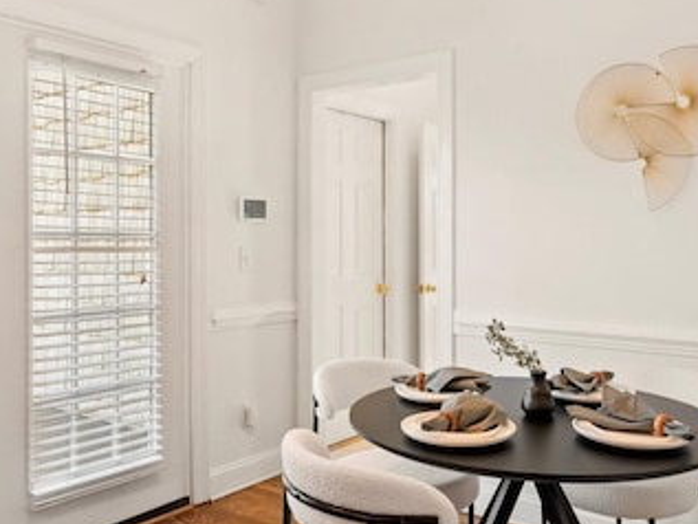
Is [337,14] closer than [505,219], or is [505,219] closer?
[505,219]

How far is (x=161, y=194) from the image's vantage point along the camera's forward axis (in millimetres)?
3294

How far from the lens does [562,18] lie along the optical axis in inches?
120

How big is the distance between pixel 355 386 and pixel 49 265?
1.32m

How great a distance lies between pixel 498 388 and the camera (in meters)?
2.39

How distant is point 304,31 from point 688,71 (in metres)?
2.08

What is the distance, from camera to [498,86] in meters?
3.24

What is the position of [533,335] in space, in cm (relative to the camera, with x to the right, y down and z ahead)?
(83, 33, 312)

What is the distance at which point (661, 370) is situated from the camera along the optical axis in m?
2.55

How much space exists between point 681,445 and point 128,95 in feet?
8.47

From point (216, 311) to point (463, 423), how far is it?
2040mm

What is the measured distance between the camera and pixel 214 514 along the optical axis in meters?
3.38

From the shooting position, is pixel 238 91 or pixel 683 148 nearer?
pixel 683 148

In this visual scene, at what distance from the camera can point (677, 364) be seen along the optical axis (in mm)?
2766

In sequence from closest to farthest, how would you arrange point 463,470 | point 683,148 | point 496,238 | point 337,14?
point 463,470
point 683,148
point 496,238
point 337,14

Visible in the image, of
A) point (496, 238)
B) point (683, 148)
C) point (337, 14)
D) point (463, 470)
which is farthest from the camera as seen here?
point (337, 14)

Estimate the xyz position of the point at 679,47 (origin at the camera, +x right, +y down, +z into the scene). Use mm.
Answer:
(1298, -840, 2757)

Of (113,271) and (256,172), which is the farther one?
(256,172)

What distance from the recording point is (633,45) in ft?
9.42

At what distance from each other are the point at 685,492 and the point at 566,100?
166 cm

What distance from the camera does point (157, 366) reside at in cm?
329

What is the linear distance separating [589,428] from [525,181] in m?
1.62

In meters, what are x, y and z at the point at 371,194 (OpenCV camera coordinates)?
(0.15, -0.44, 4.73)
